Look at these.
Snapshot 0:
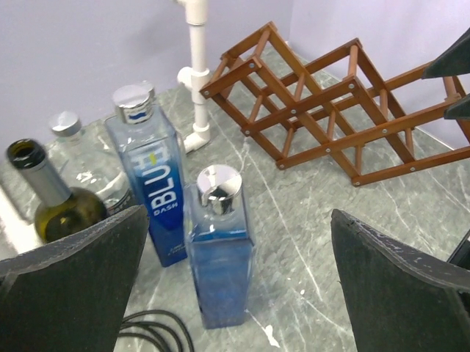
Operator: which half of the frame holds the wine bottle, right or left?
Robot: left
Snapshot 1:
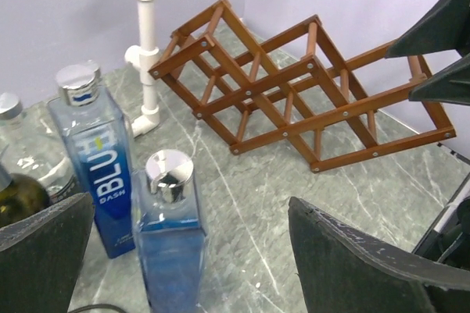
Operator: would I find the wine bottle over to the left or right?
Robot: left
